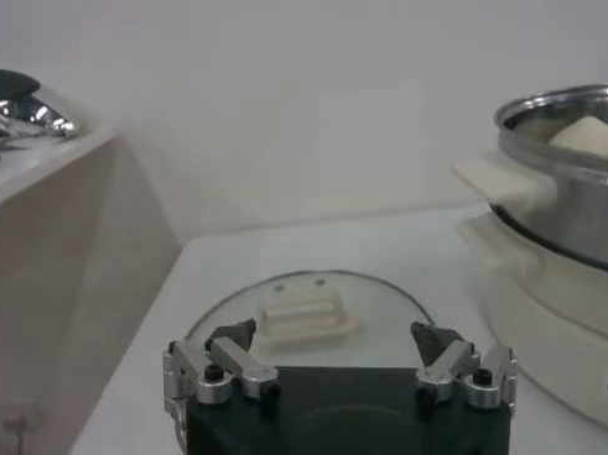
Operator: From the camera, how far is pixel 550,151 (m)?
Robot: About 0.260 m
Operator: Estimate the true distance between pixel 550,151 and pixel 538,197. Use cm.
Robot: About 3.1 cm
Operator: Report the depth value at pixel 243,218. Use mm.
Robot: About 709 mm
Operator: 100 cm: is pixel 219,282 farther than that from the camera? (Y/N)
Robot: N
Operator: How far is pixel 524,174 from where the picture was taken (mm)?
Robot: About 278 mm
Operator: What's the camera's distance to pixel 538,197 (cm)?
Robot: About 26.7 cm
